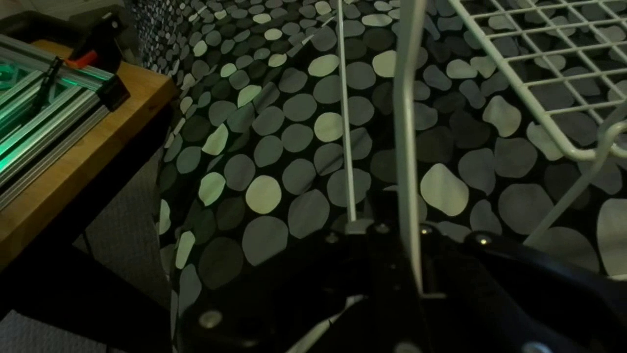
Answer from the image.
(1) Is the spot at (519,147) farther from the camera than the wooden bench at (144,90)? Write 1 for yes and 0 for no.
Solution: 0
